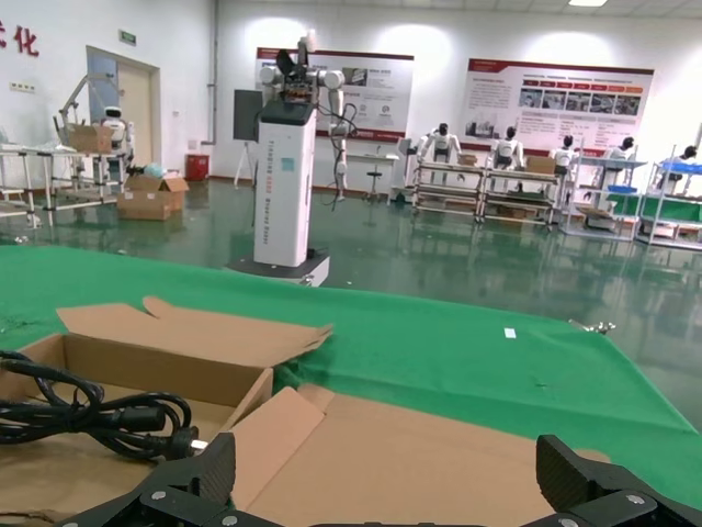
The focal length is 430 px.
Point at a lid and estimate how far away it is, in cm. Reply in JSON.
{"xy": [230, 339], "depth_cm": 57.7}
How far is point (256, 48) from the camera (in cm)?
660.1
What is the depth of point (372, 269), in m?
3.621
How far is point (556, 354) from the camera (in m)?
0.620
